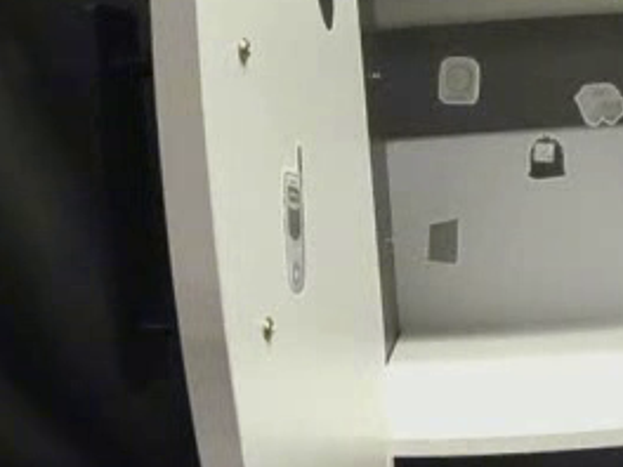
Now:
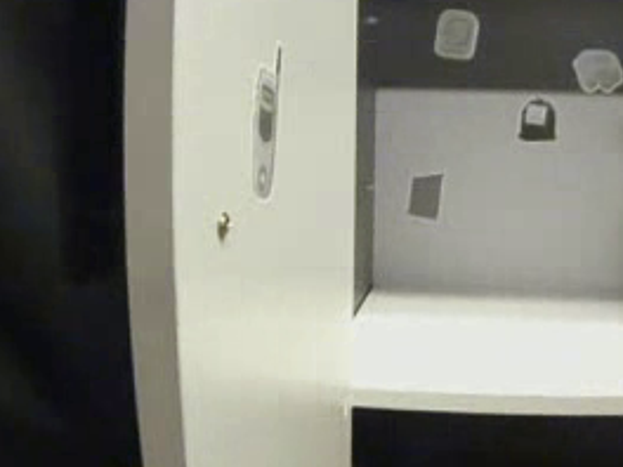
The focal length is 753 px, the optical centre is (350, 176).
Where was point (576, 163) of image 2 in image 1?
[587, 196]
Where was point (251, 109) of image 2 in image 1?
[280, 210]
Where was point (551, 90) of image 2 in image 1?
[556, 127]
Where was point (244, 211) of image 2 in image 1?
[283, 309]
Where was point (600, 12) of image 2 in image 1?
[597, 45]
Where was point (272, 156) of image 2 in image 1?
[303, 252]
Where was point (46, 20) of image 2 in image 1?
[52, 90]
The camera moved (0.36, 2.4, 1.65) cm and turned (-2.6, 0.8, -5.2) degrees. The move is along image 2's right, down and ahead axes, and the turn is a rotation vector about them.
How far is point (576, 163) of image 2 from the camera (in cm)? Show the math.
Same point in image 1: (587, 196)
Lens distortion: too large to triangulate
Depth ≈ 68.6 cm
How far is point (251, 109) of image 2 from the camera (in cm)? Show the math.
Same point in image 1: (280, 210)
Lens distortion: too large to triangulate
Depth ≈ 24.9 cm
